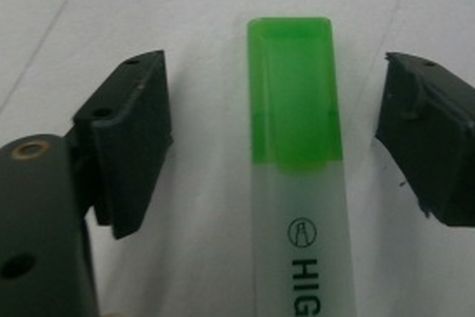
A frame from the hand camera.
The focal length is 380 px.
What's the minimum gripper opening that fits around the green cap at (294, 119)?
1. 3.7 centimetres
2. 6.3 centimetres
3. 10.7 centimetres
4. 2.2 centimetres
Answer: 4
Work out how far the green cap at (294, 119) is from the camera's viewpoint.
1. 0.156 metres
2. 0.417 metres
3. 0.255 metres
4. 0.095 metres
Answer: 4
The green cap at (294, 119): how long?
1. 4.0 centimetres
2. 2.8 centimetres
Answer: 1
